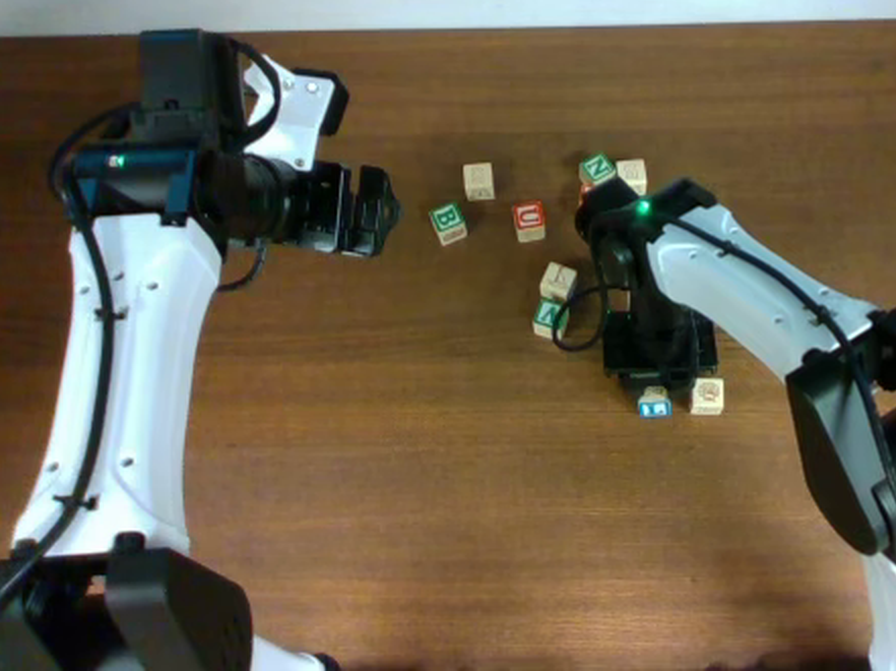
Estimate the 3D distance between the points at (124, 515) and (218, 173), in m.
0.198
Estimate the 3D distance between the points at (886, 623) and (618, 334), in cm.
32.8
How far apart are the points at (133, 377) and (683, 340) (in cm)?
46.0
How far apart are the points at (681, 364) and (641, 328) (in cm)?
6.3
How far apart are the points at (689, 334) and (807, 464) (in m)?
0.252
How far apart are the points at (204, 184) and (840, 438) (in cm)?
37.6
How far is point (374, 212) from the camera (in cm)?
68.5
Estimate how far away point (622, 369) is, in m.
0.816
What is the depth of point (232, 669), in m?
0.465
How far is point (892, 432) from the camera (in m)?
0.540
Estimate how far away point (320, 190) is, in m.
0.673
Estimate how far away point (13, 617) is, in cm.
39.8
